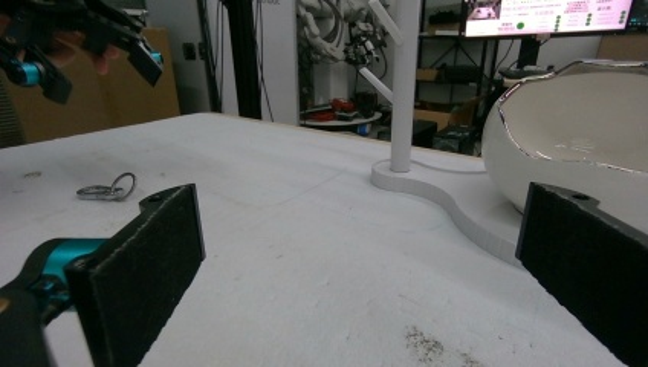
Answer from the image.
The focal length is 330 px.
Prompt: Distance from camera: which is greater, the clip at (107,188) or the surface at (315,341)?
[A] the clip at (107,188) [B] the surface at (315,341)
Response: [A]

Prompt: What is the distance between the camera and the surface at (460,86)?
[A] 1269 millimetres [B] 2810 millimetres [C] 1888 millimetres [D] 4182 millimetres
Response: [B]

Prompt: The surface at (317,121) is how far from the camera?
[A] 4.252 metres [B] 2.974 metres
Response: [B]

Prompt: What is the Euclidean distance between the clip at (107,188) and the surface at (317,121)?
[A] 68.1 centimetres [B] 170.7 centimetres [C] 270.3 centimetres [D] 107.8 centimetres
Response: [C]

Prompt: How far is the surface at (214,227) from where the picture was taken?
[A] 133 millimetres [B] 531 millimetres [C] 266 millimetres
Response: [C]

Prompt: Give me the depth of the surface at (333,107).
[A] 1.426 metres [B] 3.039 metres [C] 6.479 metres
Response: [B]

